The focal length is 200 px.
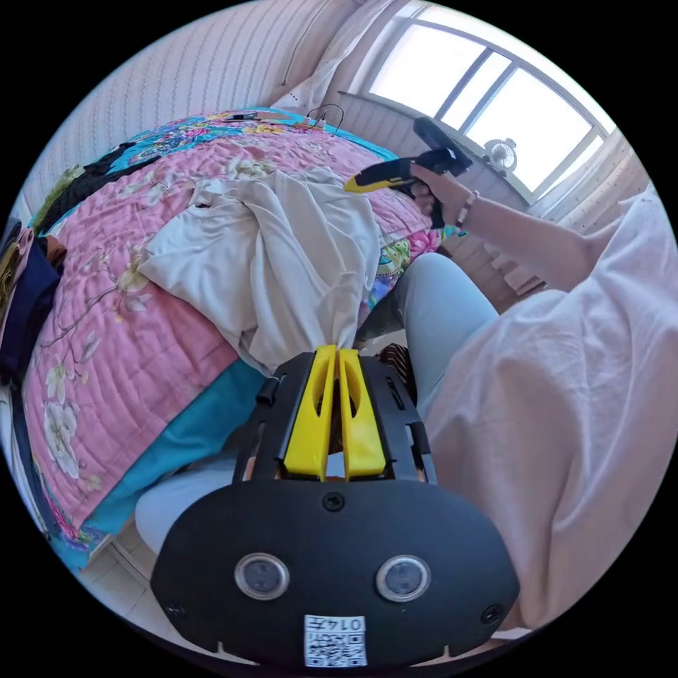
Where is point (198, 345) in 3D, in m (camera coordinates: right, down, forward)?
(-0.227, 0.001, 0.264)

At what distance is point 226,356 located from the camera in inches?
11.25

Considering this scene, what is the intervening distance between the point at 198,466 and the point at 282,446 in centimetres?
36.8

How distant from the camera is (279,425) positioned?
0.234 ft

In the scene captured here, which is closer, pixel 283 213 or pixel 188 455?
pixel 188 455

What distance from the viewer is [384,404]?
8.2cm

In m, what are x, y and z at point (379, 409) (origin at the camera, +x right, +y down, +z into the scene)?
(0.015, 0.027, 0.080)

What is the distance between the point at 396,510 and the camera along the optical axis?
0.043 m

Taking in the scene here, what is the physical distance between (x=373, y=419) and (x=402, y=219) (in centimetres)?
72.3

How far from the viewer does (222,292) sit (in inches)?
11.39

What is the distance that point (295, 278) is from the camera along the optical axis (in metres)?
0.345

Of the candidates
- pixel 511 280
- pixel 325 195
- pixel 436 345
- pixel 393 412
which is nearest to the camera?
pixel 393 412

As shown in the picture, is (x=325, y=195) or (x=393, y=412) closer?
(x=393, y=412)

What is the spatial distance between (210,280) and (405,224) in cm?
61.7

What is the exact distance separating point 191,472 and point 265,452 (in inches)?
14.30

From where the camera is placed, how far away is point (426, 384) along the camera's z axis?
356 mm

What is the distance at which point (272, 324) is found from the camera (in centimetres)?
31.7

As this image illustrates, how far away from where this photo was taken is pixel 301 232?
39.7cm

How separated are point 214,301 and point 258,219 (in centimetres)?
22.2

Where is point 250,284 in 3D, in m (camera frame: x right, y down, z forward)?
(-0.161, -0.104, 0.316)

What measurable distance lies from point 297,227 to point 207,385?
369 mm

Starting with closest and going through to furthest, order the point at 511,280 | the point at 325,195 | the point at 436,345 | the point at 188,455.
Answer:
1. the point at 188,455
2. the point at 436,345
3. the point at 325,195
4. the point at 511,280

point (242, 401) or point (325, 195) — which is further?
point (325, 195)
